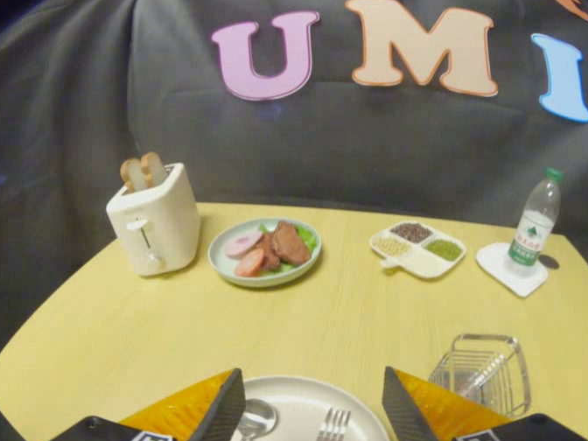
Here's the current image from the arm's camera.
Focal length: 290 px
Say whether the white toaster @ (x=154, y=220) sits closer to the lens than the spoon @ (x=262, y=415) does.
no

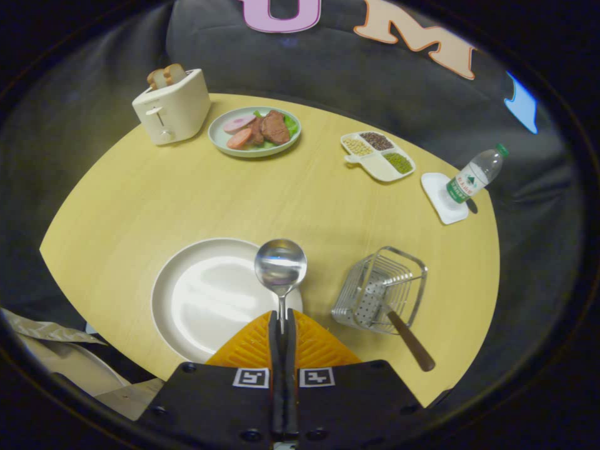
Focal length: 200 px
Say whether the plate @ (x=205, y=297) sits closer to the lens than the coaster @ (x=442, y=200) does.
yes

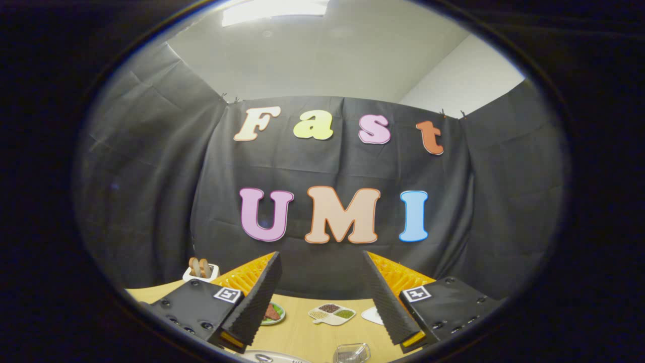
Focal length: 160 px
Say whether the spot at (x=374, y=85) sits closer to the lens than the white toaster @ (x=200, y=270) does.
no

